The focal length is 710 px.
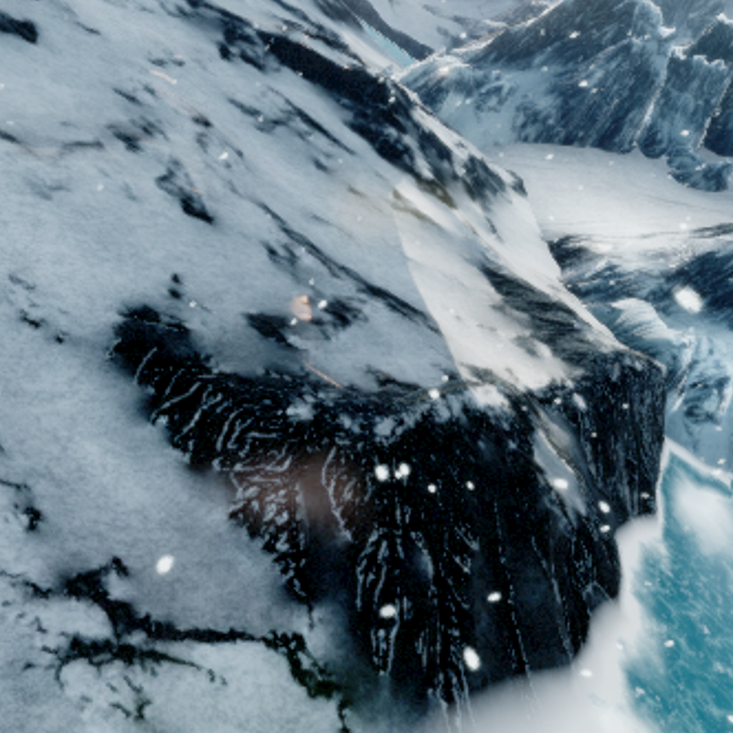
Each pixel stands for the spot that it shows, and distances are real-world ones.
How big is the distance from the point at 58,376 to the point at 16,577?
181 centimetres

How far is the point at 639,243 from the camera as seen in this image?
1976cm

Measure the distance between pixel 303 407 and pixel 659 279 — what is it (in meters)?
13.8

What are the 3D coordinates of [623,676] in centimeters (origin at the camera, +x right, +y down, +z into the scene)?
(267, 321, 764)

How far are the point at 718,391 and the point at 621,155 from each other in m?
14.3

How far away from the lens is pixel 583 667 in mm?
7063

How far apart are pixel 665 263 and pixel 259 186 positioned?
1180cm

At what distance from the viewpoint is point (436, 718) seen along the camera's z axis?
5.39m

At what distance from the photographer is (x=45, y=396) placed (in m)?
5.20

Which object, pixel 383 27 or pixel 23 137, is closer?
pixel 23 137

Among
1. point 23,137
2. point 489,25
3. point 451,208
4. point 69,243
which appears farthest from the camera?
point 489,25

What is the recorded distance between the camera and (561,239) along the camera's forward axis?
19.8 meters

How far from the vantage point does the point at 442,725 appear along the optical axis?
5408 millimetres

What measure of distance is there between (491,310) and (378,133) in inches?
231

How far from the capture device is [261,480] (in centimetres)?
554

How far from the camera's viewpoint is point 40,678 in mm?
3636

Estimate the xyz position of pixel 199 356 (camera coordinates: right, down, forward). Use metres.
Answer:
(-1.49, -0.10, 6.22)

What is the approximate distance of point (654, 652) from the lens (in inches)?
329

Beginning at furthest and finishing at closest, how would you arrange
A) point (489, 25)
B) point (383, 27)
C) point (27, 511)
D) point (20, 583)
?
point (489, 25) > point (383, 27) > point (27, 511) > point (20, 583)

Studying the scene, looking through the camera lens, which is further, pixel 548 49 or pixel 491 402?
pixel 548 49

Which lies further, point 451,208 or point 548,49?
point 548,49

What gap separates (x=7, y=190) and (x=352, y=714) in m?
5.35

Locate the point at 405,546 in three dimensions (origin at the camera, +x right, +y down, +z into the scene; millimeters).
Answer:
(304, 1442, 5830)
